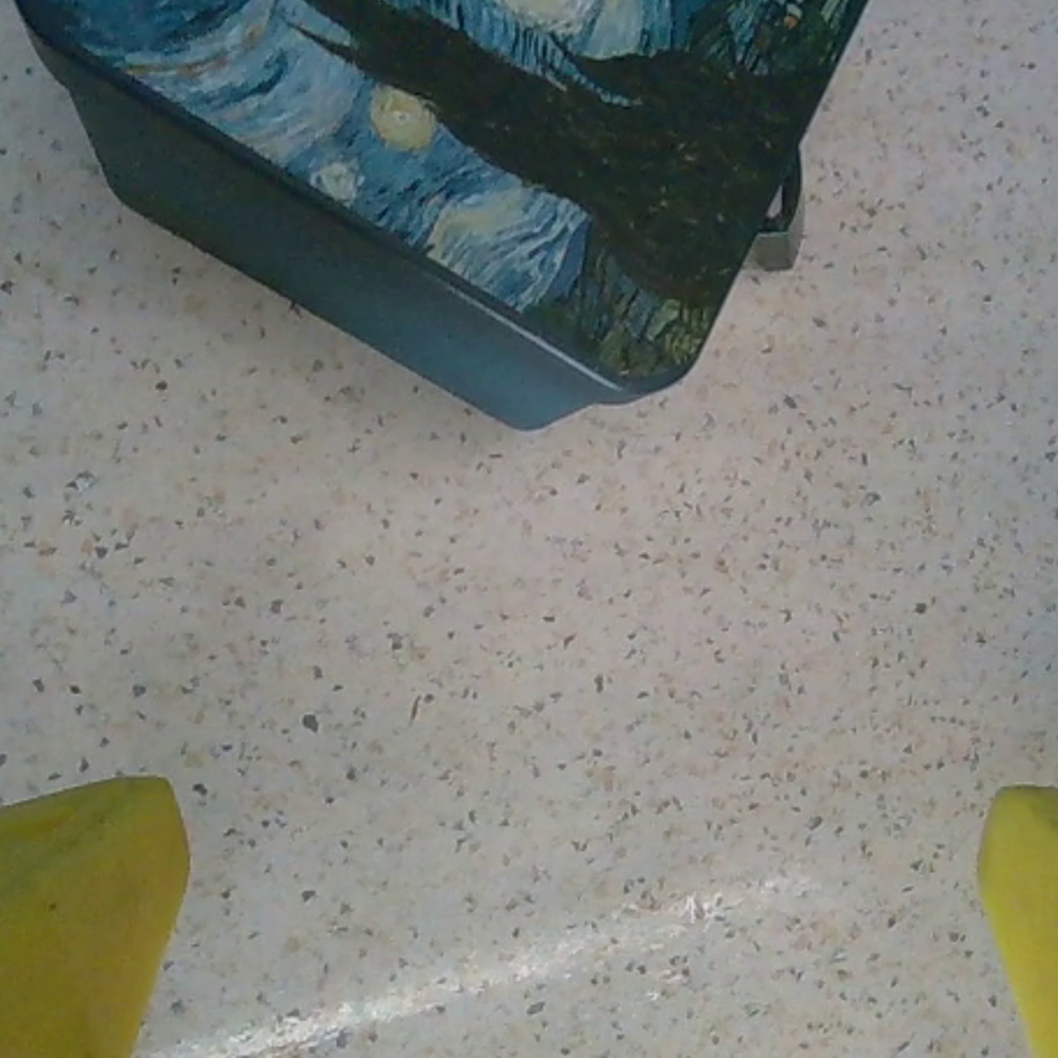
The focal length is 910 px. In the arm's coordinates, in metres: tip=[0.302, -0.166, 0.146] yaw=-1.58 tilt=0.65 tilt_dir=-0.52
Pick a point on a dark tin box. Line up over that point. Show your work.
Dark tin box: at (506, 158)
Where the gripper would land: (387, 686)
Error right in the image ≈ 0.008 m
Error up in the image ≈ 0.099 m
Image right, in the arm's axes = (cos(yaw), sin(yaw)) = (cos(-1.58), sin(-1.58)) = (-0.009, -1.000)
Image up, in the arm's axes = (-sin(yaw), cos(yaw)) = (1.000, -0.009)
Move = error right × image right + error up × image up = 0.008 × (-0.009, -1.000) + 0.099 × (1.000, -0.009) = (0.099, -0.009) m
Goal = tip + move = (0.302, -0.166) + (0.099, -0.009) = (0.401, -0.175) m
Distance to move = √(0.099² + (-0.009)²) = 0.099 m
Lined up already (within 0.02 m)? 0.099 ≥ 0.02, so no
